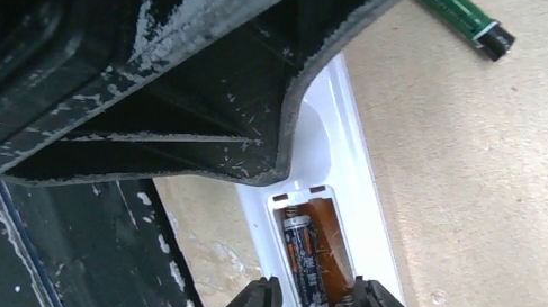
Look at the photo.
In the approach direction, what's the distance between the fingertips and the green battery? Answer: 2.7 in
Side offset from my fingertips to the green battery? Answer: right by 1.7 in
